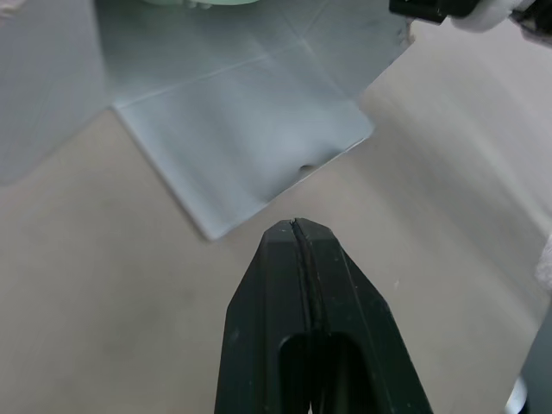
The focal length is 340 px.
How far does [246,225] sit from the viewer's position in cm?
17.9

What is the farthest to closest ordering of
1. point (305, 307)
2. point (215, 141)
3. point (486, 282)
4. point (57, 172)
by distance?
point (486, 282) > point (215, 141) > point (57, 172) > point (305, 307)

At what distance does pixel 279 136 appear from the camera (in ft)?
0.68

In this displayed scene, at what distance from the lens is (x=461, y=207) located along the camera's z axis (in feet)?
0.84

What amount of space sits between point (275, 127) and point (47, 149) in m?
0.12

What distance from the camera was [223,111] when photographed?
0.653 ft

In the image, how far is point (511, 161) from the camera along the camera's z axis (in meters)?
0.31

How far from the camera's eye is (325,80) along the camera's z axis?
242mm

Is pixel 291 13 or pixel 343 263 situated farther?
pixel 291 13

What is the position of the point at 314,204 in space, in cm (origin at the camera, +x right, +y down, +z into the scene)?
(2.2, -0.4, 20.1)

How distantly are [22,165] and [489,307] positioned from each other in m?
0.28

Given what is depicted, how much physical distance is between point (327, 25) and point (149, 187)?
170 millimetres

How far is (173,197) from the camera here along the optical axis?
16.9 centimetres

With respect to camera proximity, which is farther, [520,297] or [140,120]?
[520,297]

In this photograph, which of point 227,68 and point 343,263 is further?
point 227,68

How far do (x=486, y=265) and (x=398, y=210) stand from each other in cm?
8.1

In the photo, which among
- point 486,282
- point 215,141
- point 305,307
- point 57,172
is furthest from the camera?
point 486,282

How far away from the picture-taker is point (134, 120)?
0.17m

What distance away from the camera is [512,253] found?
0.857ft

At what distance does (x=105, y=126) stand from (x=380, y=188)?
0.546ft

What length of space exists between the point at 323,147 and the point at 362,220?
53mm

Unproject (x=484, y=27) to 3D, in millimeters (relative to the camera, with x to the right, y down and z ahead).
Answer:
(106, -95, 173)

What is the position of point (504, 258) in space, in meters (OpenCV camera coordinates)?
(0.170, 0.034, 0.255)
